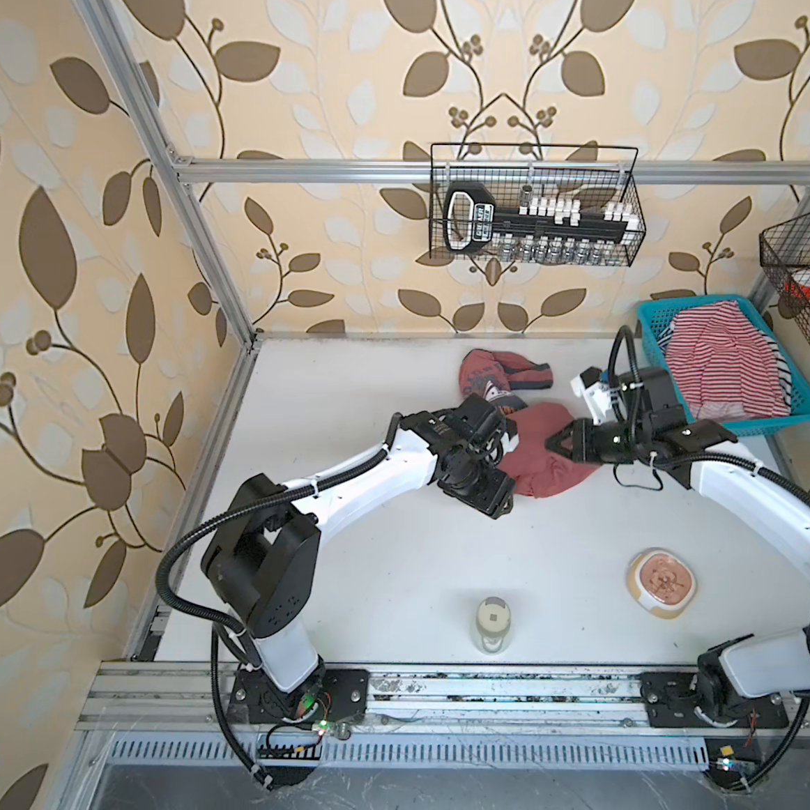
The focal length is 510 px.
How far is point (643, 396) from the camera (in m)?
0.67
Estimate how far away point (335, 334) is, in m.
1.25
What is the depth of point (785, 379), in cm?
102.7
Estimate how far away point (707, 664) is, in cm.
68.2
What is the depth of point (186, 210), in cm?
98.2
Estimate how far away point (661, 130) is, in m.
0.89
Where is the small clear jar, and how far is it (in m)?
(492, 627), 0.725 m
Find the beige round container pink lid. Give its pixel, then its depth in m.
(662, 582), 0.840 m
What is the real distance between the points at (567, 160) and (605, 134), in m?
0.08
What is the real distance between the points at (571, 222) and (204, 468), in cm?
86.1
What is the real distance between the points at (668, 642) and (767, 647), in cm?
26.5
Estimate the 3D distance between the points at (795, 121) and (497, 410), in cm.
73.6
